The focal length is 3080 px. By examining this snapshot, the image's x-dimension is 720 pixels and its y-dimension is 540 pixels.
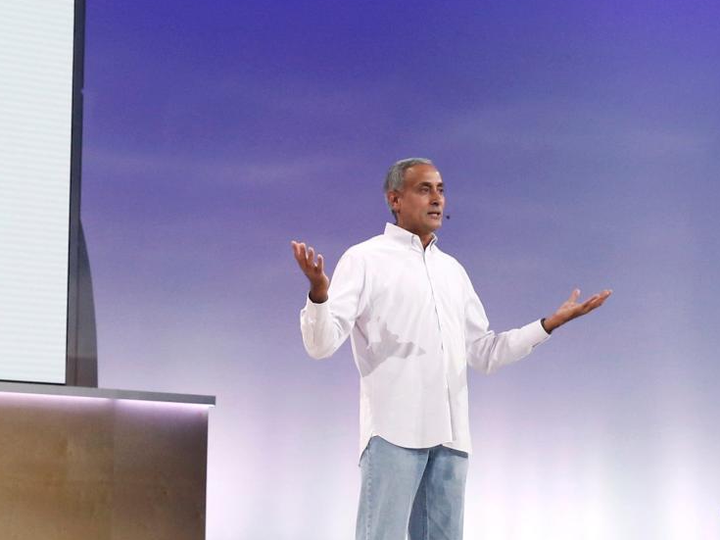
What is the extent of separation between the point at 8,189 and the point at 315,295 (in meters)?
4.33

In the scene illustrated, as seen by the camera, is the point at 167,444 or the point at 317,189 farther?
the point at 317,189

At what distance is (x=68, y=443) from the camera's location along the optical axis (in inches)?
431

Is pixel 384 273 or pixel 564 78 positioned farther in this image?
pixel 564 78

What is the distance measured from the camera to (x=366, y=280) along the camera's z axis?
708 centimetres

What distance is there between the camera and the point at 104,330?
16.6m

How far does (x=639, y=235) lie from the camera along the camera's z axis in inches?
769

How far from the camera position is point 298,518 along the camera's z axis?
17.3 m

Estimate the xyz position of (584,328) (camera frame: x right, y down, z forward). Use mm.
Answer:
(1387, 364, 19059)

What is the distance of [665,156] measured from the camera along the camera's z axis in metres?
19.9

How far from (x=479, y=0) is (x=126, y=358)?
12.4 feet

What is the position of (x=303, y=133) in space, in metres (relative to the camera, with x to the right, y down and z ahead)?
(-0.33, -0.79, 17.95)

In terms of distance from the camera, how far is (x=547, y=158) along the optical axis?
19147 millimetres

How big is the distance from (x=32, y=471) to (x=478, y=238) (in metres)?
8.13

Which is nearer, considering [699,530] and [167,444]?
[167,444]

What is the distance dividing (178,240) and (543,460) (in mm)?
2884

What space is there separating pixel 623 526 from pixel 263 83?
12.0 ft

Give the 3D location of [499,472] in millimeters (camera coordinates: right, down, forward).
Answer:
(828, 1207, 18334)

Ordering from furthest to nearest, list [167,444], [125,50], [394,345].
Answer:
[125,50], [167,444], [394,345]

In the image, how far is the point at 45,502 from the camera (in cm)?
1084

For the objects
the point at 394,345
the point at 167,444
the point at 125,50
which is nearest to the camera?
the point at 394,345

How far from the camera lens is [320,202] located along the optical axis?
1791 cm

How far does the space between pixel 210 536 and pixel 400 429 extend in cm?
995
